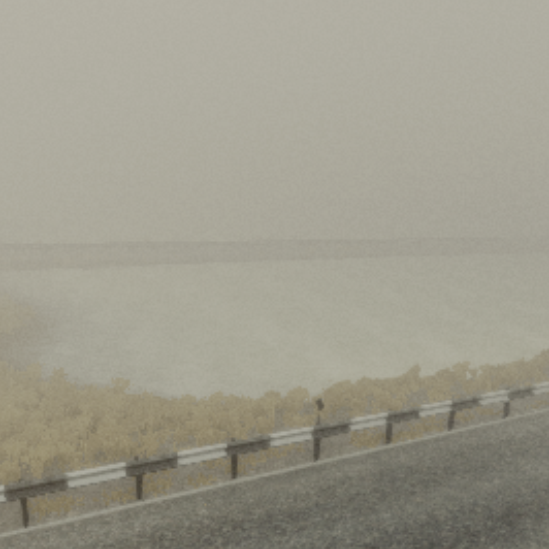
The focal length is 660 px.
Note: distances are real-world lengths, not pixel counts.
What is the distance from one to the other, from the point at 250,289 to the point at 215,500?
26.7 metres

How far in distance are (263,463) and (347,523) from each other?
332 cm

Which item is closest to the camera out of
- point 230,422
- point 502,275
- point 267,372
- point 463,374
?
point 230,422

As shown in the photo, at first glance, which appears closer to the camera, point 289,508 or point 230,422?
point 289,508

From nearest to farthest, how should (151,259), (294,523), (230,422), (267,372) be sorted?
(294,523) < (230,422) < (267,372) < (151,259)

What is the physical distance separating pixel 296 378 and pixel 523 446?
27.9 ft

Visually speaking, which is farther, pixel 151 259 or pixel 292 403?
pixel 151 259

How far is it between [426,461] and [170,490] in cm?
548

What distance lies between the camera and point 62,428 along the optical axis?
15319 mm

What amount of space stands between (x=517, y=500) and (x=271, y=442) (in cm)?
492

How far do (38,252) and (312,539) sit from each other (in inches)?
1372

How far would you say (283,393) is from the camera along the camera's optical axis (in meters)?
19.7

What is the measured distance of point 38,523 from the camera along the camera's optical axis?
11194 millimetres

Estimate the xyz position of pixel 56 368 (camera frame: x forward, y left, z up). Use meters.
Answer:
(21.08, 6.91, -3.12)

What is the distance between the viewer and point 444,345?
1062 inches

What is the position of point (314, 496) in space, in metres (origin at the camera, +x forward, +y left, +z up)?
(12.04, -0.77, -4.26)

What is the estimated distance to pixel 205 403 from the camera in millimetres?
16890

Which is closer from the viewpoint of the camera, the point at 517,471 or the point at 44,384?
the point at 517,471
